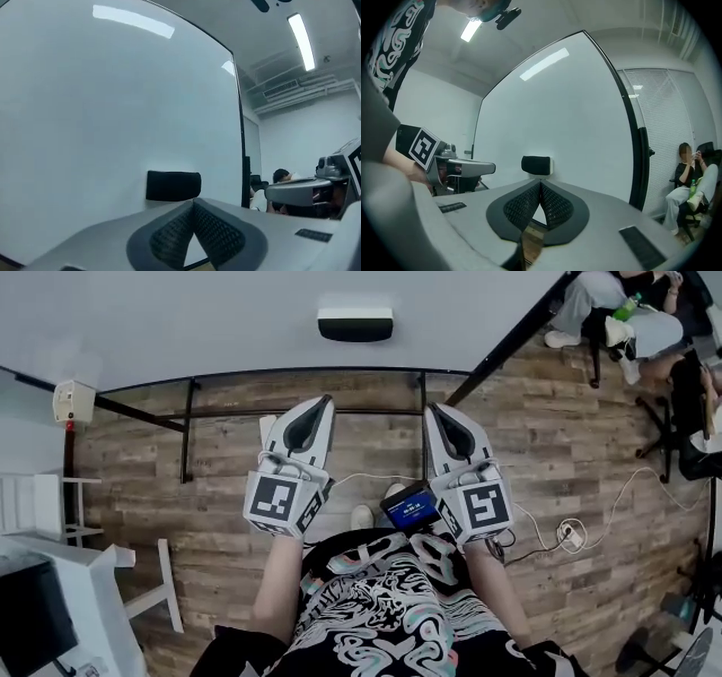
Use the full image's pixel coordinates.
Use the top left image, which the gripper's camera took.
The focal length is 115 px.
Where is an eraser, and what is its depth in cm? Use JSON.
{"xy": [173, 184], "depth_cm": 20.1}
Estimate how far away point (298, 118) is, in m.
2.22
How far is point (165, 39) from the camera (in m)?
0.28
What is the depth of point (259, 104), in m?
2.92
